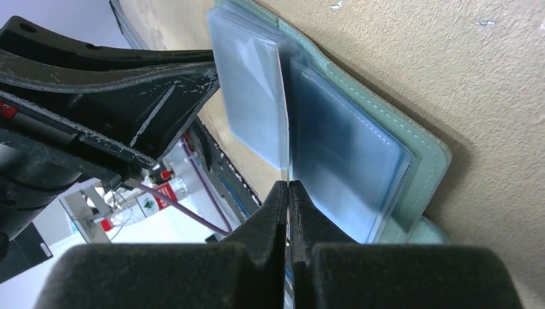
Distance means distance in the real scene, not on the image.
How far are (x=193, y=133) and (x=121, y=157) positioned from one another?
0.725ft

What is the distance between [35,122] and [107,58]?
54 millimetres

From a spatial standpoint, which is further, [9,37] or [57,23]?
[57,23]

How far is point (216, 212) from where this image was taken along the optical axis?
59.2cm

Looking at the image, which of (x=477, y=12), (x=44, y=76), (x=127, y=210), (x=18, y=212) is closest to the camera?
(x=477, y=12)

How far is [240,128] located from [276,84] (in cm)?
6.3

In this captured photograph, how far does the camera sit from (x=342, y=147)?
136 millimetres

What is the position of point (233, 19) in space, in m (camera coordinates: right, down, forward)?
(-0.020, -0.069, 0.164)

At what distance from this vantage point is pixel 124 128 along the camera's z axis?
0.207m

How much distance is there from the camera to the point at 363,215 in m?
0.142

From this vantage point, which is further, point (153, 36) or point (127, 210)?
point (127, 210)

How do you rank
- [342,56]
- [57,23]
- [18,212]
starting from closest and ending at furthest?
[342,56] → [18,212] → [57,23]

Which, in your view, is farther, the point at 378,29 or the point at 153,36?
the point at 153,36

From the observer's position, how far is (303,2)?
13.1 cm

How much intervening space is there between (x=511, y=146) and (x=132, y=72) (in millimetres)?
190

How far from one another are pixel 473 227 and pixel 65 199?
53.28 inches

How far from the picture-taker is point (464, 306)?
0.030 metres

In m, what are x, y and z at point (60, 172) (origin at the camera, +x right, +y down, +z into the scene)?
(-0.132, 0.011, 0.206)

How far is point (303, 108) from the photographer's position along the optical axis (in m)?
0.150

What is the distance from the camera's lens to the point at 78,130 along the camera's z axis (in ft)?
0.609

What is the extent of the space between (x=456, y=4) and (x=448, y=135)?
3.9 centimetres

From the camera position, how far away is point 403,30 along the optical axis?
0.095m

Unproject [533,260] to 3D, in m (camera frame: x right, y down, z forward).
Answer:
(0.078, 0.032, 0.090)
